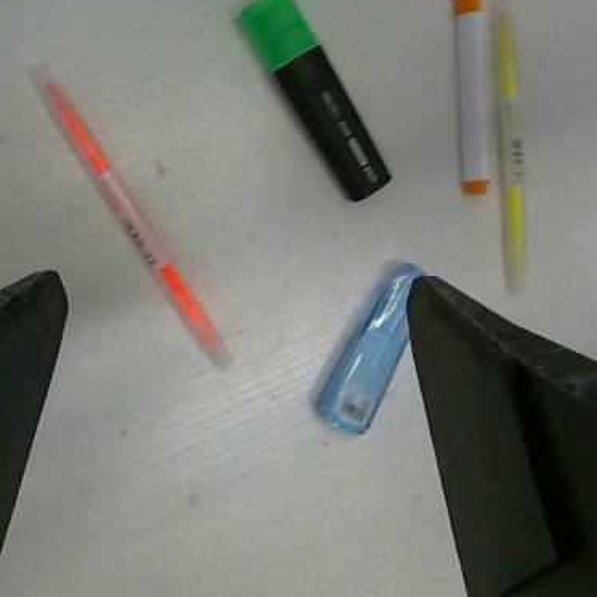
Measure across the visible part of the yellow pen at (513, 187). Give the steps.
Physical span ~ 14.8 cm
Edges: (507, 10), (517, 289)
Span in the image = sqrt((517 - 507)**2 + (289 - 10)**2) = 279 px
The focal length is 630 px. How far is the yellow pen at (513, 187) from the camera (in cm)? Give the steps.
Distance = focal length * physical span / span in the image = 630 * 14.8 / 279 = 33.4 cm
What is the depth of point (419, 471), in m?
0.312
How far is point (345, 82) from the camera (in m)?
0.311
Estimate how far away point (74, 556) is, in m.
0.272
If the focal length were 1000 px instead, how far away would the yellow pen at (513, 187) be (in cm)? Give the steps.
Distance = focal length * physical span / span in the image = 1000 * 14.8 / 279 = 53.0 cm
